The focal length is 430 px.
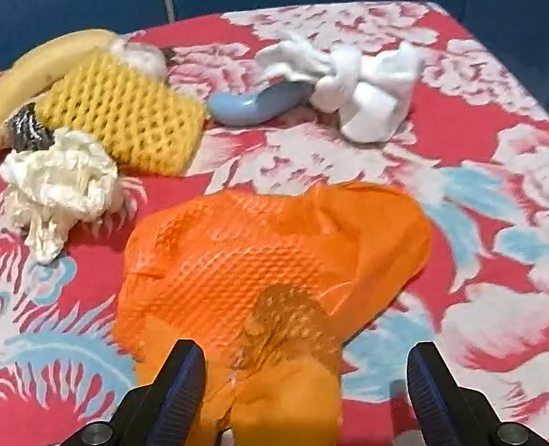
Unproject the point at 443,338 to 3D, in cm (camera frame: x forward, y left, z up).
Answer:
(15.7, -6.7, -4.6)

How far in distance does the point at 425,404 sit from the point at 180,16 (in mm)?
510

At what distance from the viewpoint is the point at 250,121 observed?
0.238 meters

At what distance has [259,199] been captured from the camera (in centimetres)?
17.2

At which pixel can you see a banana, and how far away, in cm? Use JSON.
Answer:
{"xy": [35, 84], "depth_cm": 27.1}

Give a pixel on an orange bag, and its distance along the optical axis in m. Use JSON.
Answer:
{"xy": [271, 264], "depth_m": 0.145}

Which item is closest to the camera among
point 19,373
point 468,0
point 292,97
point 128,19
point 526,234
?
point 19,373

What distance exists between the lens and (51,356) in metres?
0.161

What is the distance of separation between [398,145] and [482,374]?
133 millimetres

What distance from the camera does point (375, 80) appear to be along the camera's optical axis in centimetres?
20.8

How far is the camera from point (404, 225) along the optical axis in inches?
6.29

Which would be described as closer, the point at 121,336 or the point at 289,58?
the point at 121,336

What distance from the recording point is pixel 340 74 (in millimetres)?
206

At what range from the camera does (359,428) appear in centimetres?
13.8

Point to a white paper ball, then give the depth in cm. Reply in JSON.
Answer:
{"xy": [63, 184], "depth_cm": 17.9}

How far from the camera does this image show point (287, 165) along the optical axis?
22.3cm

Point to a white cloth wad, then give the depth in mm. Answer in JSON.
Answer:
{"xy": [361, 87], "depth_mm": 211}

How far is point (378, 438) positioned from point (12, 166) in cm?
19.2

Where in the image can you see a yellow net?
[125,112]

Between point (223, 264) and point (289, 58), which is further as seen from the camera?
point (289, 58)

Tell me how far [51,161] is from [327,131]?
14.8 centimetres

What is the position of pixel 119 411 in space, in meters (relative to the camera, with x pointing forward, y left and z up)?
(0.085, 0.035, -0.041)
